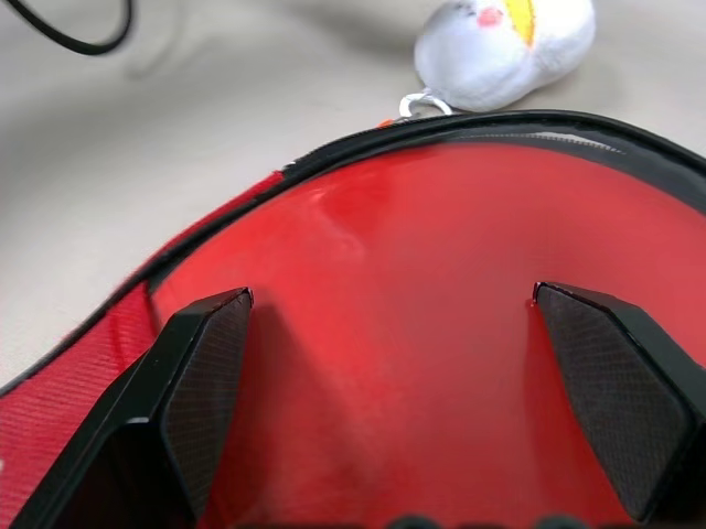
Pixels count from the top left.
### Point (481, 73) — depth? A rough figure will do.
Measured from the camera, point (481, 73) is 17 cm away.

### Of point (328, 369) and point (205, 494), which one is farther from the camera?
Of the two, point (205, 494) and point (328, 369), the farther is point (328, 369).

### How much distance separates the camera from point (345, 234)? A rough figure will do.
The image puts point (345, 234) at a depth of 12 cm.

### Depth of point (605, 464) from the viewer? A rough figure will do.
The distance from the camera to point (605, 464) is 7 cm.

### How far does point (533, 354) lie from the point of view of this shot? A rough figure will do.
Relative to the camera, point (533, 354) sits at a depth of 10 cm.

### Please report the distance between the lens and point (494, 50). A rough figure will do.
The camera is separated from point (494, 50) by 17 cm.

